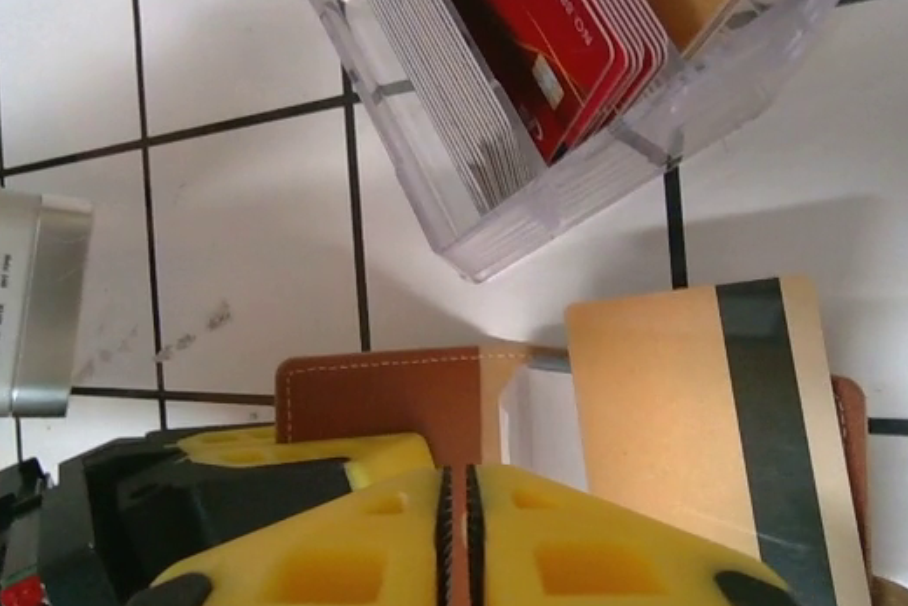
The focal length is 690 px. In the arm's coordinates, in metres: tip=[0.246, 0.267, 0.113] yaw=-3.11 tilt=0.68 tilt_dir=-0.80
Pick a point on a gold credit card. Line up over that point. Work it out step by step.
Gold credit card: pixel (673, 416)
Going straight down, the gripper lands at: (613, 401)
Gap right in the image ≈ 0.013 m
Gap up in the image ≈ -0.002 m
Image right, in the arm's axes = (cos(yaw), sin(yaw)) = (cos(-3.11), sin(-3.11)) = (-1.000, -0.032)
Image up, in the arm's axes = (-sin(yaw), cos(yaw)) = (0.032, -1.000)
Move = gap right × image right + gap up × image up = 0.013 × (-1.000, -0.032) + (-0.002) × (0.032, -1.000) = (-0.013, 0.002) m
Goal = tip + move = (0.246, 0.267) + (-0.013, 0.002) = (0.233, 0.269) m
Distance to move = √((-0.013)² + 0.002²) = 0.013 m
Lined up before moving (within 0.02 m)? 0.013 < 0.02, so yes
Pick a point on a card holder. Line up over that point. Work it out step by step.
Card holder: pixel (385, 409)
Going straight down, the gripper lands at: (613, 401)
Gap right in the image ≈ -0.060 m
Gap up in the image ≈ -0.006 m
Image right, in the arm's axes = (cos(yaw), sin(yaw)) = (cos(-3.11), sin(-3.11)) = (-1.000, -0.032)
Image up, in the arm's axes = (-sin(yaw), cos(yaw)) = (0.032, -1.000)
Move = gap right × image right + gap up × image up = -0.060 × (-1.000, -0.032) + (-0.006) × (0.032, -1.000) = (0.060, 0.008) m
Goal = tip + move = (0.246, 0.267) + (0.060, 0.008) = (0.306, 0.275) m
Distance to move = √(0.060² + 0.008²) = 0.061 m
Lined up before moving (within 0.02 m)? 0.061 ≥ 0.02, so no
